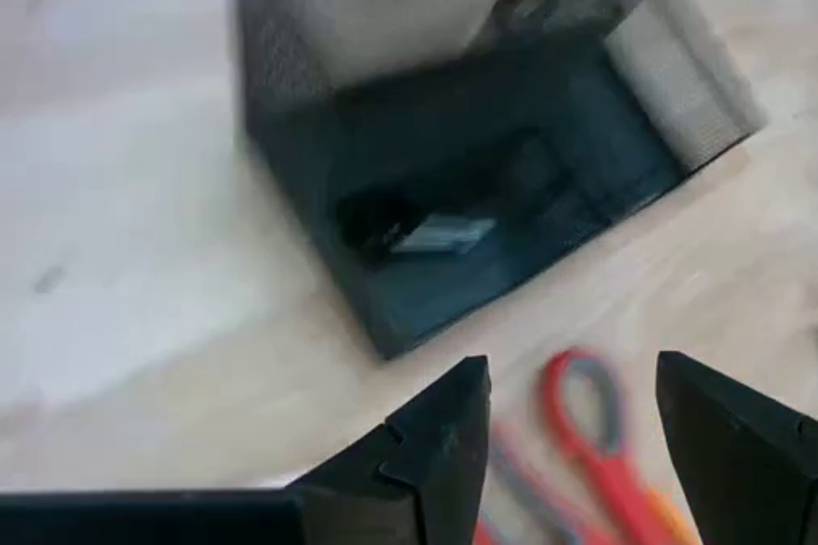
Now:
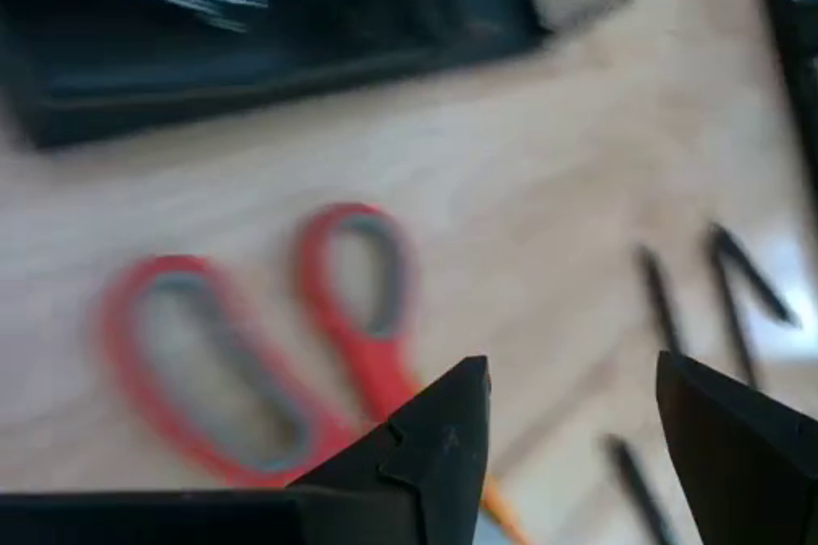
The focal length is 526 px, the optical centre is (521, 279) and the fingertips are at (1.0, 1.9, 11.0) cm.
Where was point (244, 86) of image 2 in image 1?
[491, 294]
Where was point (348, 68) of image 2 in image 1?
[548, 253]
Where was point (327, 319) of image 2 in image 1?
[571, 446]
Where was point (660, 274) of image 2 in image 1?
out of view
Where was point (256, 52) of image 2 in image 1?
[491, 266]
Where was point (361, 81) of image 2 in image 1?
[558, 256]
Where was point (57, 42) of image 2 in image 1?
[393, 293]
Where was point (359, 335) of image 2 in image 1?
[597, 456]
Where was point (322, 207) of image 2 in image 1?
[550, 355]
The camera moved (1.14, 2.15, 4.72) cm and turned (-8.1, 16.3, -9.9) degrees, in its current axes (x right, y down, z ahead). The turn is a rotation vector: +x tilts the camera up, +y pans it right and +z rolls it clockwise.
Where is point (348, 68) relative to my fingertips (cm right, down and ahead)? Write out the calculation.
Same point in image 1: (548, 253)
Lens distortion: small
Corrected for the turn = (548, 253) rotated by (8.1, -16.3, 9.9) degrees = (407, 168)
Shift in y = 168 - 68 = 100 px
Pixels from centre = 168 - 279 = -111 px
Depth = (focal length · move down - pixels from centre · move ahead) / shift = (526 · 2.15 - (-111) · 4.72) / 100 = (1130.9 - (-523.92)) / 100 = 1654.82 / 100 = 16.5 cm
Right of the camera = (x - centre x) · depth / focal length = (348 - 521) · 16.5 / 526 = -5.4 cm
Down from the camera = (y - centre y) · depth / focal length = (68 - 279) · 16.5 / 526 = -6.6 cm
Offset = (right, down, depth) - fingertips = (-5.4, -6.6, 16.5) - (1.0, 1.9, 11.0) = (-6.4, -8.5, 5.5) cm
If I closed now, would that point be between the fingertips? no
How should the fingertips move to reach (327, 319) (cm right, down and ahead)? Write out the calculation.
Same point in image 1: (571, 446)
Lens distortion: small
Corrected for the turn = (571, 446) rotated by (8.1, -16.3, 9.9) degrees = (398, 363)
Shift in x = 398 - 327 = 71 px
Pixels from centre = 398 - 521 = -123 px
Depth = (focal length · move right - pixels from centre · move ahead) / shift = (526 · 1.14 - (-123) · 4.72) / 71 = (599.64 - (-580.56)) / 71 = 1180.2 / 71 = 16.6 cm
Right of the camera = (x - centre x) · depth / focal length = (327 - 521) · 16.6 / 526 = -6.1 cm
Down from the camera = (y - centre y) · depth / focal length = (319 - 279) · 16.6 / 526 = 1.3 cm
Offset = (right, down, depth) - fingertips = (-6.1, 1.3, 16.6) - (1.0, 1.9, 11.0) = (-7.1, -0.6, 5.6) cm
If I closed now, would that point be between the fingertips? no
